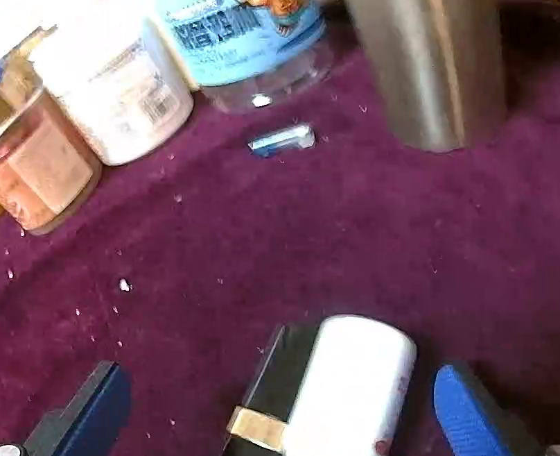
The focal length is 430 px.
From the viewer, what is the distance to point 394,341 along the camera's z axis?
0.11 metres

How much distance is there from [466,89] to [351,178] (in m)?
0.07

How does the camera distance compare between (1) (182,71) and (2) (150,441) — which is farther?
(1) (182,71)

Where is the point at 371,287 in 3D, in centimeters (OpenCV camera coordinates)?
(3.3, 2.1, 15.1)

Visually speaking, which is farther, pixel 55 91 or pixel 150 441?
pixel 55 91

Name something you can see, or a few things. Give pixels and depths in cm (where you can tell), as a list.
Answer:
- purple cloth [415,234]: 15.9 cm
- gold band [262,437]

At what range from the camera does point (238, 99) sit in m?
0.27

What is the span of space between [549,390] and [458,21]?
0.14 metres

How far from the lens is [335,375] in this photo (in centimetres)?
10.9

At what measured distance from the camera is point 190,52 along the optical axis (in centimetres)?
25.2

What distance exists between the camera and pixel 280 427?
11.0 centimetres

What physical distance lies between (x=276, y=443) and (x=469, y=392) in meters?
0.05

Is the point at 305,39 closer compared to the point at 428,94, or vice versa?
the point at 428,94

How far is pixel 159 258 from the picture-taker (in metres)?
0.21

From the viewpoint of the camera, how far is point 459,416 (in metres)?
0.09

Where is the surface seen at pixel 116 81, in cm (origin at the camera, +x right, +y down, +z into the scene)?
(-10.8, -9.8, 25.6)

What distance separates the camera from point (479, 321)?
126 mm

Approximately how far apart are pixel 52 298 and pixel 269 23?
0.21 metres
